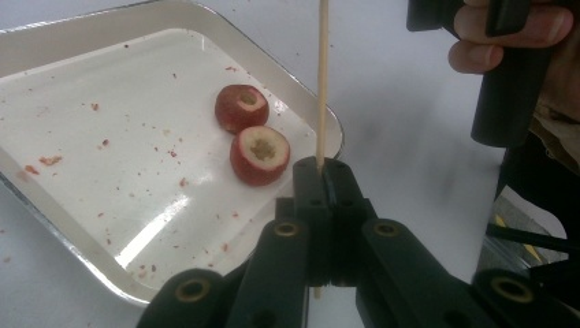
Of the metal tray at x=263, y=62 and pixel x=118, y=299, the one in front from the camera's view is pixel x=118, y=299.
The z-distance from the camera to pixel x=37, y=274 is 4.2 in.
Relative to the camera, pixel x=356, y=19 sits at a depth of 12.7 in.
